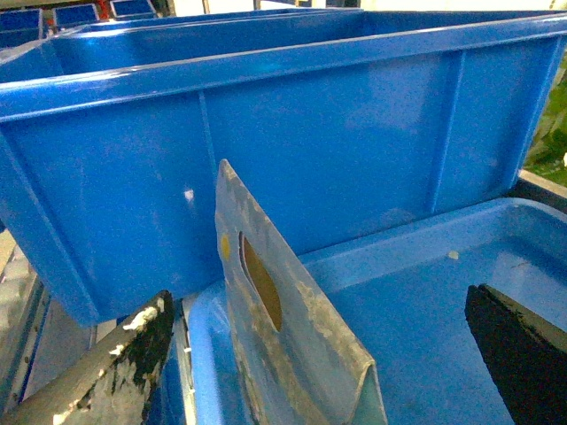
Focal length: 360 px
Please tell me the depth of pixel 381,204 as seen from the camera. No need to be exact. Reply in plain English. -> Roughly 0.31 metres.
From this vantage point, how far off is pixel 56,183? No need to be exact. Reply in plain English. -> It's 0.20 metres away.
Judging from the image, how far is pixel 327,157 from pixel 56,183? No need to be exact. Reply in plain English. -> 0.17 metres or so.
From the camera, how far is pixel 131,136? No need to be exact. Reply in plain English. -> 0.20 metres or so.
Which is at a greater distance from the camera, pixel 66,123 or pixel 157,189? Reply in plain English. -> Pixel 157,189 is deeper.
